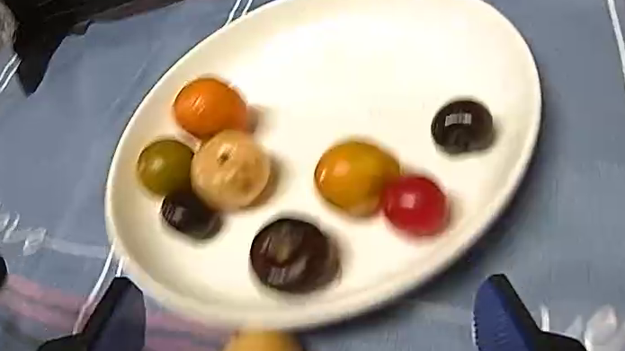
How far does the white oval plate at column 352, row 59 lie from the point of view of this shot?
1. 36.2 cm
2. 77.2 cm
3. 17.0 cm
1
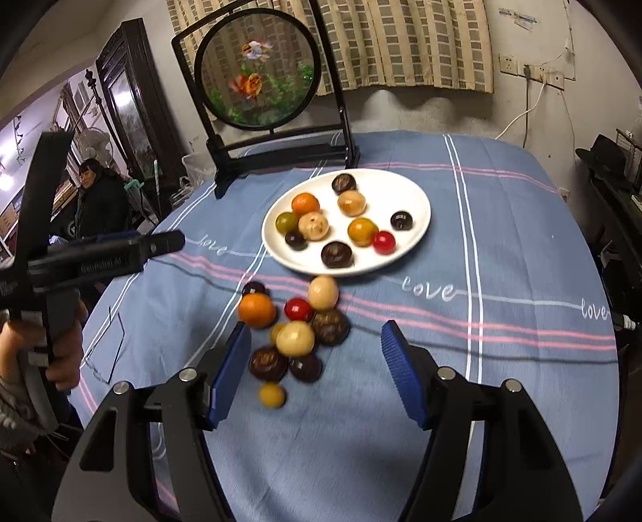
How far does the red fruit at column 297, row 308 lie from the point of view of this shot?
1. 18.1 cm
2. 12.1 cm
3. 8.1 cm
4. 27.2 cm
4
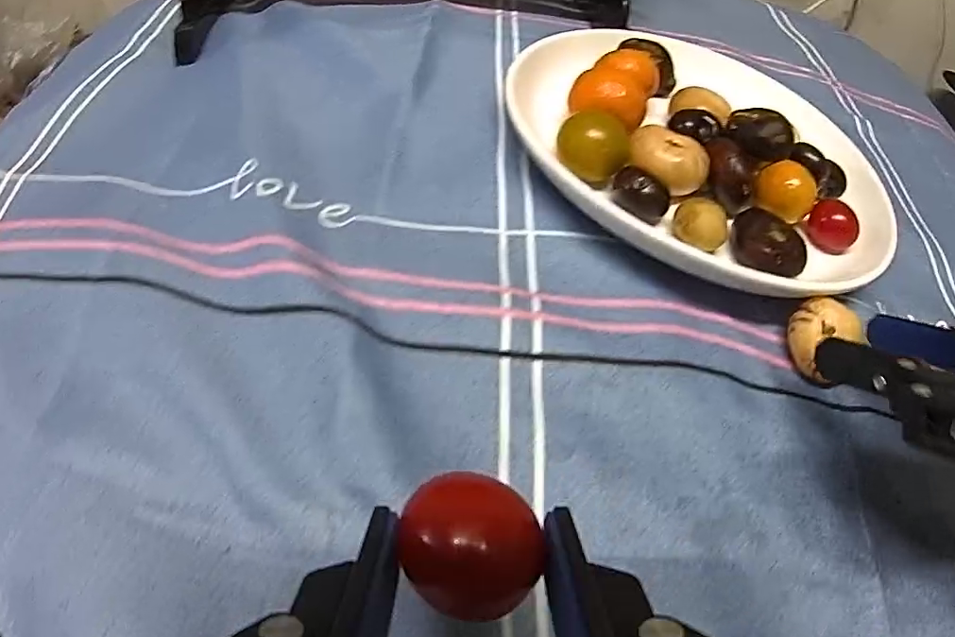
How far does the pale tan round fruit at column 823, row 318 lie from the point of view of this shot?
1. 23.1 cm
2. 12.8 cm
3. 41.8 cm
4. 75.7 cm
1
